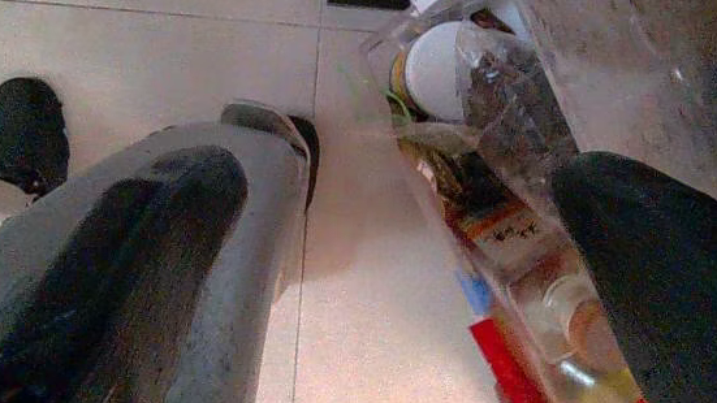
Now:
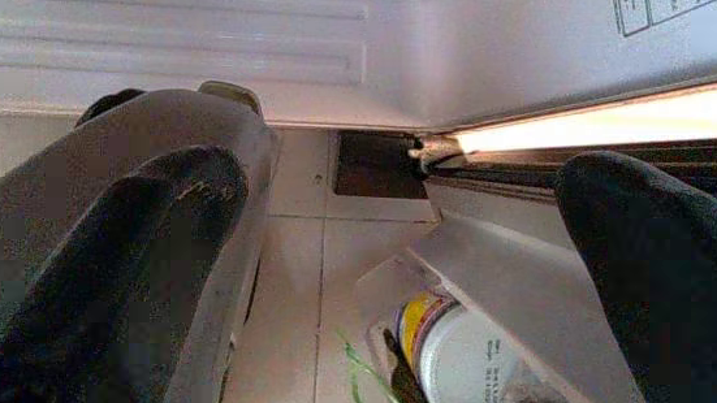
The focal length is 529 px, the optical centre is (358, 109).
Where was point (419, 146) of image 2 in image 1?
out of view
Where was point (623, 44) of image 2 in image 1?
out of view
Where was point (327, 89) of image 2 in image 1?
out of view
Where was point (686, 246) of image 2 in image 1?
on the gripper
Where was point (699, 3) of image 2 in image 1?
out of view
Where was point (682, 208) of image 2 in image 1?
on the gripper
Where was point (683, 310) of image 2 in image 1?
on the gripper
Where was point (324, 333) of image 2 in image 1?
hidden
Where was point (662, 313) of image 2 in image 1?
on the gripper
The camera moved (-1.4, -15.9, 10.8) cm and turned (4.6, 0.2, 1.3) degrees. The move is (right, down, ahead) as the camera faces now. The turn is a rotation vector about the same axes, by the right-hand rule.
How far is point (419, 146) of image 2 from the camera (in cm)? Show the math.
Match in image 1: out of view, so can't triangulate
Depth by eye ≈ 48.9 cm
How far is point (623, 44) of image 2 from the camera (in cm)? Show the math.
Match in image 1: out of view, so can't triangulate
Depth by eye ≈ 18.5 cm
